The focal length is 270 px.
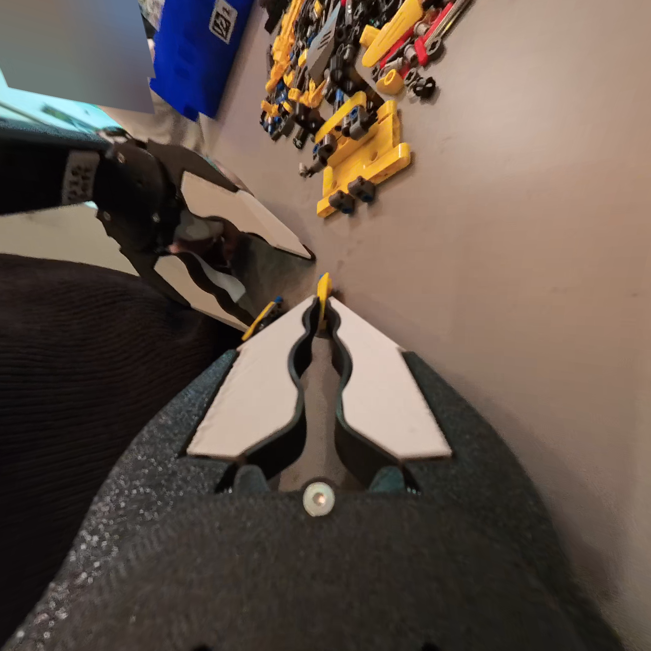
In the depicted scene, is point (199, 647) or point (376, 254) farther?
point (376, 254)

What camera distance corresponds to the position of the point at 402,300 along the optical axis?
0.132 meters

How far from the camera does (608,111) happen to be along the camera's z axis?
83mm

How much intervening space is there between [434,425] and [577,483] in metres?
0.047

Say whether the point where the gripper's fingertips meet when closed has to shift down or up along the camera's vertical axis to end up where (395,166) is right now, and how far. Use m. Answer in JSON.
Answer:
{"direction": "up", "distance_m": 0.068}

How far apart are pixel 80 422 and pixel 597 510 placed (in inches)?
10.48

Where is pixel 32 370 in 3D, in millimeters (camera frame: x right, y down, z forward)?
(-200, 30, 187)

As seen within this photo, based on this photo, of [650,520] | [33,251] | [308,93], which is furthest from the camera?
[33,251]

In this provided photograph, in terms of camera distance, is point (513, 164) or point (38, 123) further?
point (38, 123)

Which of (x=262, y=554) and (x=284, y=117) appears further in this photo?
(x=284, y=117)

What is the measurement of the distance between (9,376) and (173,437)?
202 millimetres

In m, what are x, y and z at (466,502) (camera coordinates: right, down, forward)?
(0.028, 0.036, 0.055)

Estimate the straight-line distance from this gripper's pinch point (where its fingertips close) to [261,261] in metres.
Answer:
0.137

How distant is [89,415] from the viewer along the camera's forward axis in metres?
0.191

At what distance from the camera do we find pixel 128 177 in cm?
19.3

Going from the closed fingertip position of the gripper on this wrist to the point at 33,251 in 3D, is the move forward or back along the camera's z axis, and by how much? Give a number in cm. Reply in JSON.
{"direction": "forward", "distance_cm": 233.3}

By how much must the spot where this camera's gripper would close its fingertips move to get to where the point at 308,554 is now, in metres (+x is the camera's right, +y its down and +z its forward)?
(-0.003, 0.052, -0.108)

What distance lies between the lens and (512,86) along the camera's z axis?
106 millimetres

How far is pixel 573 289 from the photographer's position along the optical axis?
0.275 ft

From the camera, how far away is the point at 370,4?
17.1 centimetres

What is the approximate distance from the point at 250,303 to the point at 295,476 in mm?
161

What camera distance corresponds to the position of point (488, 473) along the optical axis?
6.0 cm

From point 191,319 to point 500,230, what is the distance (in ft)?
0.840

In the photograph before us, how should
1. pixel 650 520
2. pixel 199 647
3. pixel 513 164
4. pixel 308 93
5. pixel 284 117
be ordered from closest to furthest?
pixel 199 647 < pixel 650 520 < pixel 513 164 < pixel 308 93 < pixel 284 117

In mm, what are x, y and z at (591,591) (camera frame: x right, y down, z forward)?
(70, 70, 72)

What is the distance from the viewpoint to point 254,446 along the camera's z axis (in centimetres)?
6.5

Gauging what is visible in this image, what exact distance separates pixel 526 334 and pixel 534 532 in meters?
0.061
